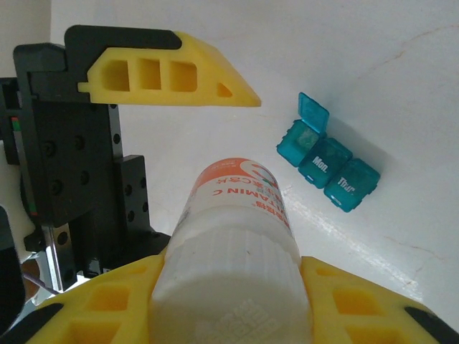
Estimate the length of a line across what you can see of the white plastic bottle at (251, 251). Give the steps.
Actual size ≈ 3.7 cm
Endpoints: (167, 251), (297, 251)
Apparent size = 297 - 167 = 130 px
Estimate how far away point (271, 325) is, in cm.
6.0
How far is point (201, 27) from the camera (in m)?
0.312
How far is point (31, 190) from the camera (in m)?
0.113
